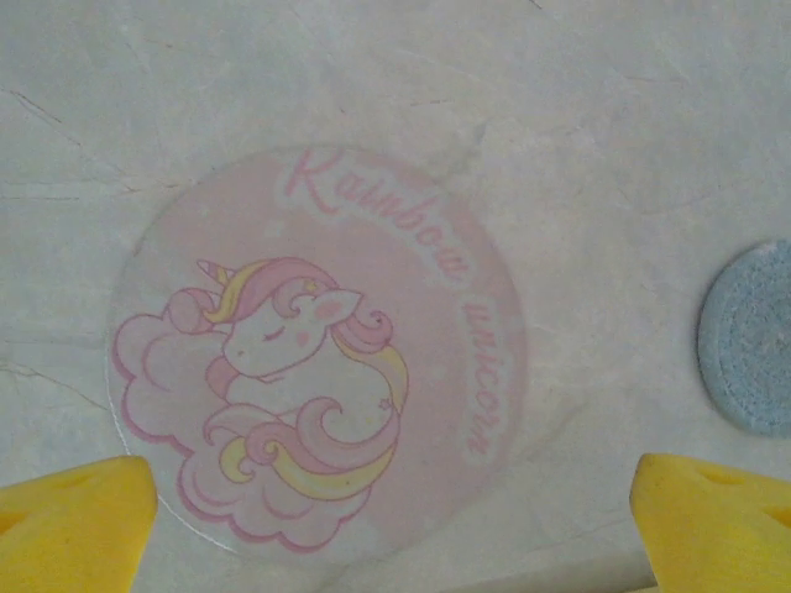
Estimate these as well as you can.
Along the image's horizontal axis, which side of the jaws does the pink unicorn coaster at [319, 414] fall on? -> Left.
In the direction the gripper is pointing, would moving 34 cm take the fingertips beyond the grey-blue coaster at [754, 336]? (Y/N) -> Y.
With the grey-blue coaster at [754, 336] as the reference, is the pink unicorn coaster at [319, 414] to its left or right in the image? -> Left.
